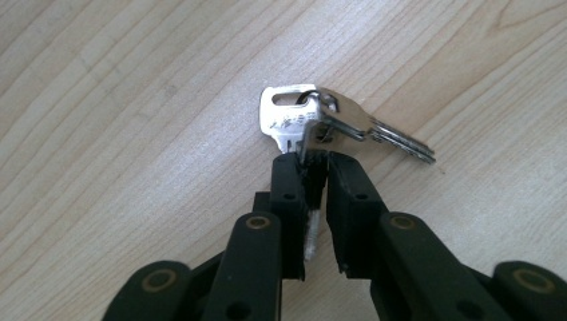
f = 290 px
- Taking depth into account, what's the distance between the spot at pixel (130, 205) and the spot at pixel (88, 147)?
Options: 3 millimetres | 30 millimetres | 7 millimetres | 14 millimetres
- 30 millimetres
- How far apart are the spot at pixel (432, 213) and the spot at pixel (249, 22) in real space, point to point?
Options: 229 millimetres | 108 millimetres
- 108 millimetres
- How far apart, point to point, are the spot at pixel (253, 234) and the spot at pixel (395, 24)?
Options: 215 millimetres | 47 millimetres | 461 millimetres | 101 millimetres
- 101 millimetres
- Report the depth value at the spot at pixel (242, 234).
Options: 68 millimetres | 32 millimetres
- 68 millimetres
